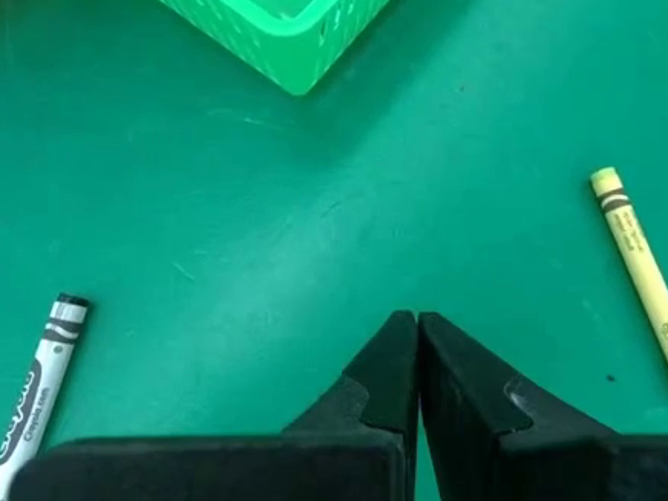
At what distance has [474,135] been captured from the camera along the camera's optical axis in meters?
0.179

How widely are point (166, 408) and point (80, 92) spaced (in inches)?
4.44

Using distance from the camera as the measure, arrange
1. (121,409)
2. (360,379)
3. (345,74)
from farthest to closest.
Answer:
(345,74) → (121,409) → (360,379)

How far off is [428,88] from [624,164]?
0.260 feet

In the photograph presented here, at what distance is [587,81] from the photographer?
18.5 cm

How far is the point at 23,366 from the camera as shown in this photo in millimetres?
161

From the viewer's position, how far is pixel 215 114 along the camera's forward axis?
0.587 ft

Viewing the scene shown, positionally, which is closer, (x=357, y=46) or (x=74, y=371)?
(x=74, y=371)

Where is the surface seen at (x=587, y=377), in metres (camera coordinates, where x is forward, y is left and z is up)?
(0.162, -0.086, -0.043)

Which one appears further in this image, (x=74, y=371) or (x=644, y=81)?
(x=644, y=81)

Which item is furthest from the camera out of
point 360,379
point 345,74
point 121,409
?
point 345,74

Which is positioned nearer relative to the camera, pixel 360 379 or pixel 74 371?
pixel 360 379

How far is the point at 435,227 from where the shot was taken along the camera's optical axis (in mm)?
172

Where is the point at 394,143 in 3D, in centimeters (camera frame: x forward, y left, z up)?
(17.8, -2.2, 3.9)

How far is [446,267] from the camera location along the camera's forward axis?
169mm

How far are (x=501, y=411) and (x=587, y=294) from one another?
0.125 meters

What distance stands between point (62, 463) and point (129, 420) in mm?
134

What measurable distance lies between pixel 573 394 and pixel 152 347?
14.0cm

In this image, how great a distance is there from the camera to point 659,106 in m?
0.183

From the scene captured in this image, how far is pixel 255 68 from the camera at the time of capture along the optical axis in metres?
0.178

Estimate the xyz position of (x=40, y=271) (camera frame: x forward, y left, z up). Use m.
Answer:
(0.167, 0.095, -0.007)

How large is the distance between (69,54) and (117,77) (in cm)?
1.9

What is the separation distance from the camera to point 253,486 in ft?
0.120
